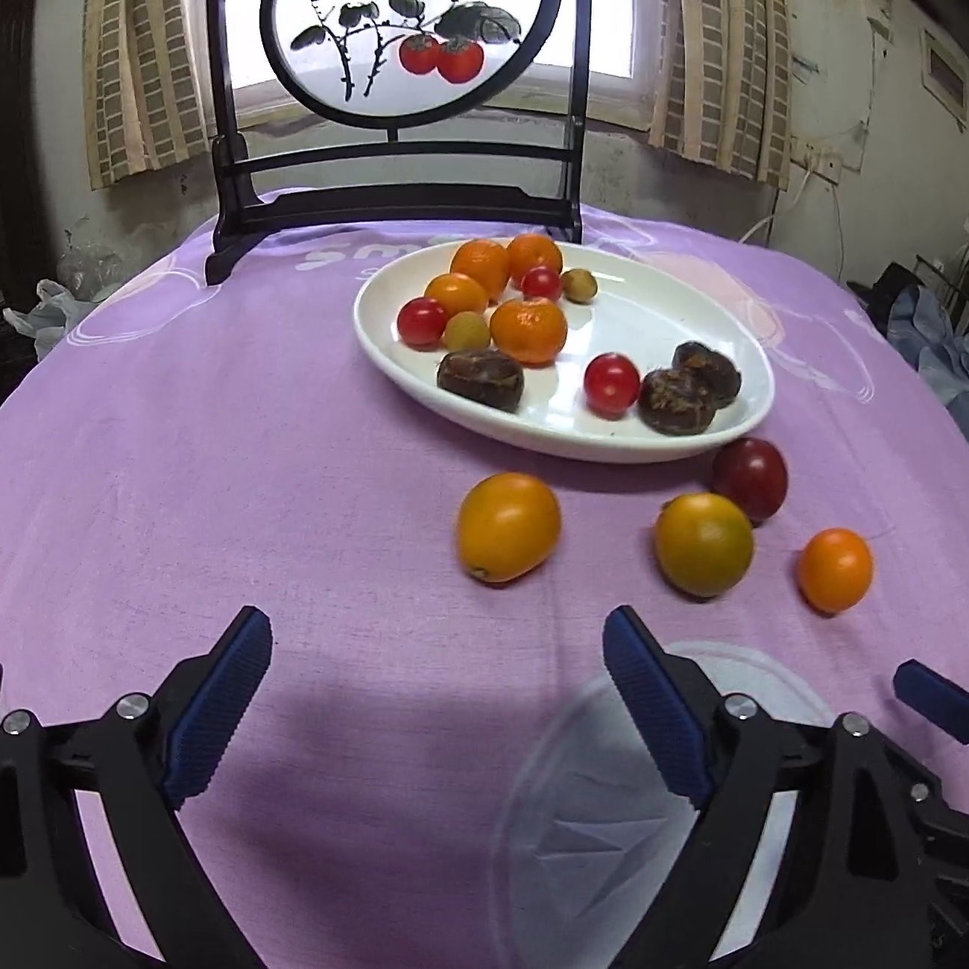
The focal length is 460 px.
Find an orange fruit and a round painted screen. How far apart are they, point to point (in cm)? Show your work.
Orange fruit: at (507, 526), depth ≈ 15.0 cm
Round painted screen: at (398, 110), depth ≈ 30.9 cm
Offset across the image ≈ 36.1 cm
Depth offset = 30.9 - 15.0 = 15.9 cm
Total distance = √(offset across the image² + depth offset²) = √(36.1² + 15.9²) = 39.4 cm
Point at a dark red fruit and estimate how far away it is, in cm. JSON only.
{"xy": [748, 468], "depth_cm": 16.5}
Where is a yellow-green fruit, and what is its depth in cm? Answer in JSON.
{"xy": [704, 543], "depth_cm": 14.1}
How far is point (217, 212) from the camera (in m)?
0.915
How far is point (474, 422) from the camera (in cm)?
18.3
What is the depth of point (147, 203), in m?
0.865
